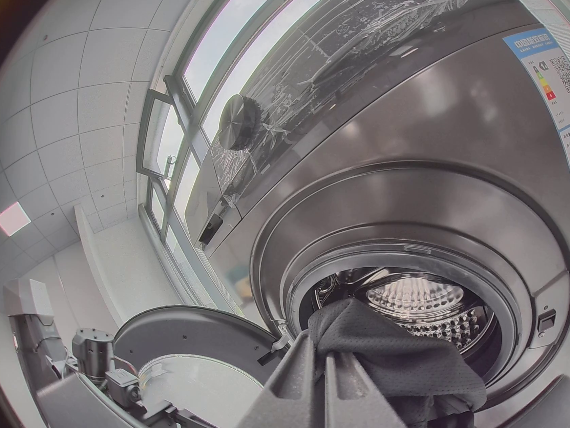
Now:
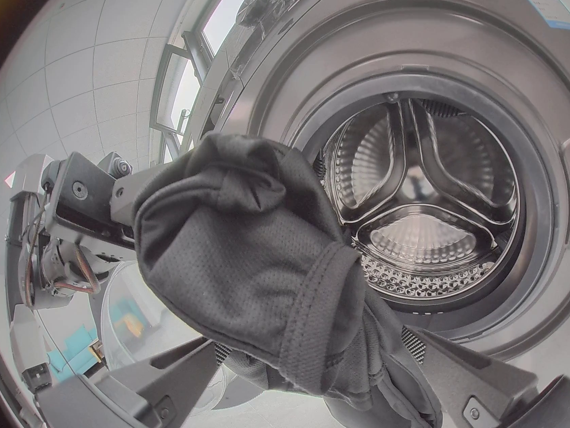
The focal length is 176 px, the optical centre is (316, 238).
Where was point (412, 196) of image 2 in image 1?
hidden
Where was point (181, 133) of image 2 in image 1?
[168, 178]
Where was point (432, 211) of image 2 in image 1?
[422, 273]
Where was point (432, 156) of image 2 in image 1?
hidden
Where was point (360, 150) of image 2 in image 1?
hidden
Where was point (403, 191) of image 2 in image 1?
hidden
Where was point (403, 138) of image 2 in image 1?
hidden
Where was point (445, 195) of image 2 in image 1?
hidden
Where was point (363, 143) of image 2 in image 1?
hidden
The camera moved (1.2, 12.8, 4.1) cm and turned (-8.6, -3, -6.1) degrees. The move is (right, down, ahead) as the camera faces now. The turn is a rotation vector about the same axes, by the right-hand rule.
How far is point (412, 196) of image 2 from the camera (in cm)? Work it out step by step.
Match in image 1: hidden, so can't triangulate
Depth ≈ 39.1 cm
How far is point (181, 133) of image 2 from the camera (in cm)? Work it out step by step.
Match in image 1: (168, 178)
Lens distortion: too large to triangulate
Depth ≈ 178.5 cm
